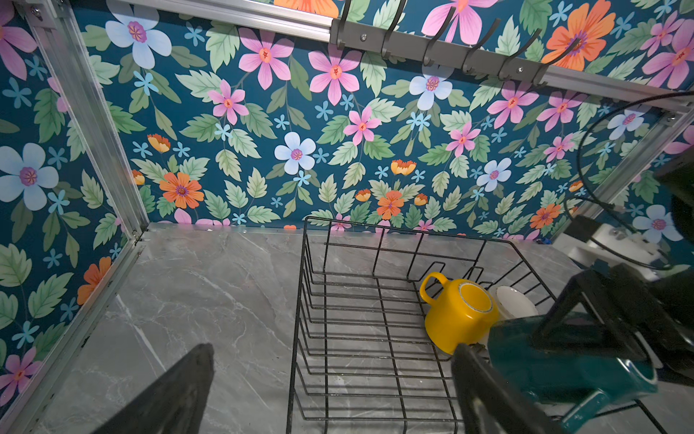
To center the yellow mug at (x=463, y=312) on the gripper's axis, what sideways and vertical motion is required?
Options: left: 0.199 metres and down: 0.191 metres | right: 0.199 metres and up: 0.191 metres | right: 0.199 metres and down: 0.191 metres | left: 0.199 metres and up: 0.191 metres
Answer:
right: 0.199 metres and down: 0.191 metres
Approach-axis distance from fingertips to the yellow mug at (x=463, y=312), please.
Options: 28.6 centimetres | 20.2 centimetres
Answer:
20.2 centimetres
